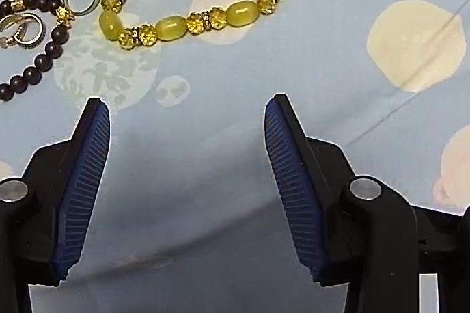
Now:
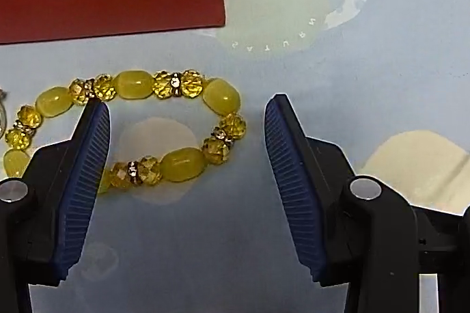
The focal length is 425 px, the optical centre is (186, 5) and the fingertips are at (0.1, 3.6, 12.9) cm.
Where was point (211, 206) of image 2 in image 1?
[263, 47]
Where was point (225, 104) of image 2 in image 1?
out of view
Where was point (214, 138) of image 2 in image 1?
out of view
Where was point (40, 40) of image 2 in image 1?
out of view
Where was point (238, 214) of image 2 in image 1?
[283, 49]
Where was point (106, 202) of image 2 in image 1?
[183, 43]
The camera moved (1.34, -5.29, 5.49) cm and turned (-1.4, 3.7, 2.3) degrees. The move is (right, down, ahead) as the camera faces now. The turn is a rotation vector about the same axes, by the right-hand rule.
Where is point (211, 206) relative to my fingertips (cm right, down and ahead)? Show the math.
In image 1: (263, 47)
Lens distortion: too large to triangulate
Depth by eye ≈ 12.3 cm
Right of the camera ≈ 0.8 cm
Down from the camera ≈ 6.3 cm
Offset = (right, down, depth) - fingertips = (0.8, 6.3, 12.3) - (0.1, 3.6, 12.9) = (0.7, 2.7, -0.6) cm
Between the fingers? no
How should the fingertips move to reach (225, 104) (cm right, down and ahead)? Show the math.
In image 1: out of view, so can't triangulate
Depth by eye ≈ 13.7 cm
Right of the camera = (x - centre x) · depth / focal length = (225 - 186) · 13.7 / 425 = 1.3 cm
Down from the camera = (y - centre y) · depth / focal length = (104 - 5) · 13.7 / 425 = 3.2 cm
Offset = (right, down, depth) - fingertips = (1.3, 3.2, 13.7) - (0.1, 3.6, 12.9) = (1.2, -0.4, 0.8) cm
Between the fingers? maybe
